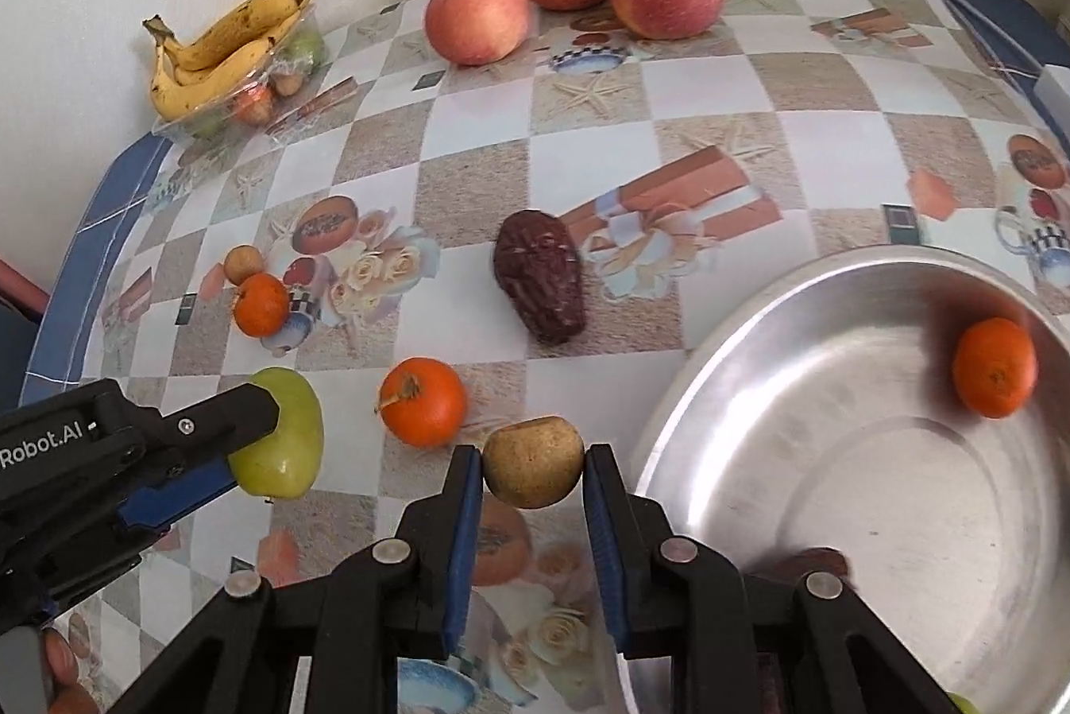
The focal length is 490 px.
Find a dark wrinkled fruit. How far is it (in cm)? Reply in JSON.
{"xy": [535, 256], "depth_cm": 19.5}
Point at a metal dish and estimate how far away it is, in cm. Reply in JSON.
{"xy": [817, 421], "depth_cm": 16.6}
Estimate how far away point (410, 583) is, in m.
0.073
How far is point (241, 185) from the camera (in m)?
0.337
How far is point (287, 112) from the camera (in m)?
0.372
